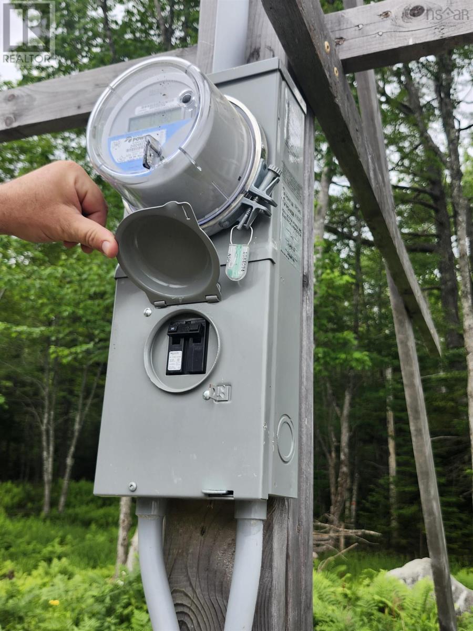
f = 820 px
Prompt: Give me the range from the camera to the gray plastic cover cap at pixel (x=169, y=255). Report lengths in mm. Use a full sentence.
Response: The depth of the gray plastic cover cap at pixel (x=169, y=255) is 902 millimetres.

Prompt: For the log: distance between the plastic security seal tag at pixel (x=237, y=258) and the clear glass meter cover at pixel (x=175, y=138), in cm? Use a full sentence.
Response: The plastic security seal tag at pixel (x=237, y=258) and the clear glass meter cover at pixel (x=175, y=138) sit about 14.6 centimetres from each other.

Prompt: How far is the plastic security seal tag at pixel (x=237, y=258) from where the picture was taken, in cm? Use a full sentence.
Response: The range from the camera to the plastic security seal tag at pixel (x=237, y=258) is 90.0 centimetres.

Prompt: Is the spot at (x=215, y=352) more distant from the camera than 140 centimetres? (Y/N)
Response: N.

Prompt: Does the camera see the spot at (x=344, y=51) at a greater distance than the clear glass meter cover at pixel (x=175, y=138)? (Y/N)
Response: Y.

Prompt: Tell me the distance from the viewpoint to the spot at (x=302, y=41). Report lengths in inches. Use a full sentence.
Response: Looking through the camera, the spot at (x=302, y=41) is about 37.4 inches away.

